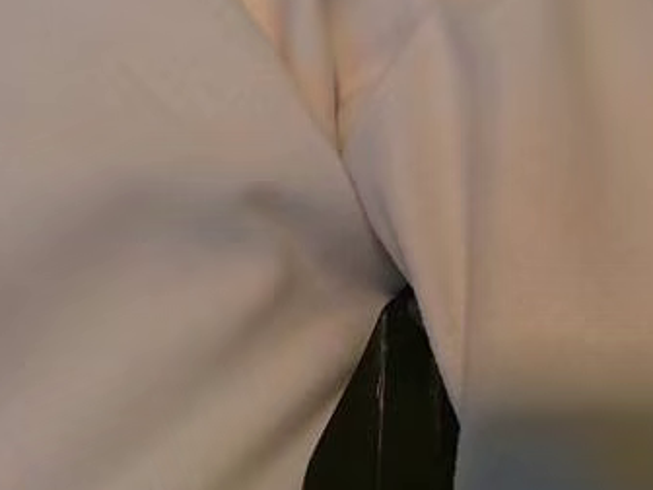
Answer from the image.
Q1. the depth at the spot at pixel 434,205? Answer in a sentence.
A1. The spot at pixel 434,205 sits 8.5 cm from the camera.

Q2. What's the range from the camera to the spot at pixel 269,144? Answer in a sentence.
A2. The camera sees the spot at pixel 269,144 at a depth of 10.5 cm.

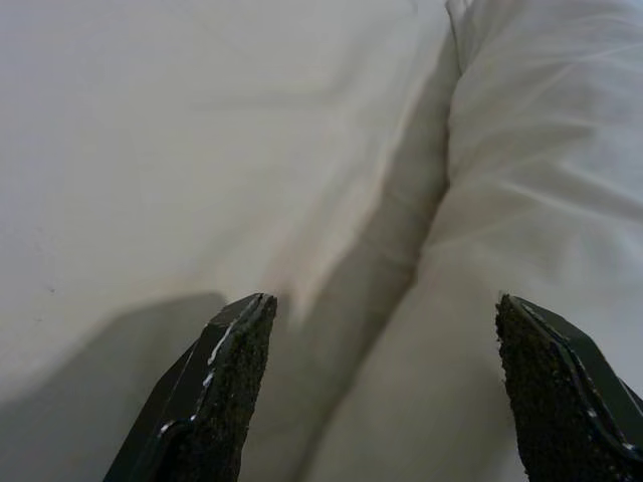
Q3. the depth at the spot at pixel 254,145? Answer in a sentence.
A3. The spot at pixel 254,145 sits 17.1 cm from the camera.

Q4. What's the range from the camera to the spot at pixel 412,159? Answer in a sentence.
A4. The camera sees the spot at pixel 412,159 at a depth of 28.3 cm.

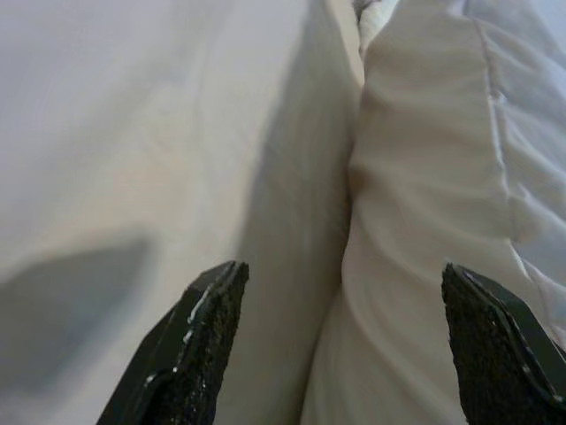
Q5. the depth at the spot at pixel 305,408? Answer in a sentence.
A5. The spot at pixel 305,408 sits 24.1 cm from the camera.

Q6. What's the range from the camera to the spot at pixel 224,196? Answer in a sentence.
A6. The camera sees the spot at pixel 224,196 at a depth of 20.3 cm.

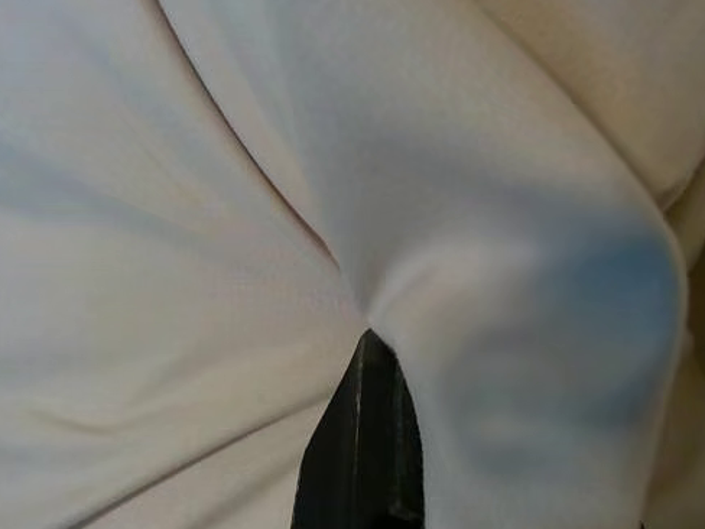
Q7. the depth at the spot at pixel 444,435? Answer in a sentence.
A7. The spot at pixel 444,435 sits 6.7 cm from the camera.

Q8. What's the range from the camera to the spot at pixel 93,101? Answer in a sentence.
A8. The camera sees the spot at pixel 93,101 at a depth of 10.9 cm.

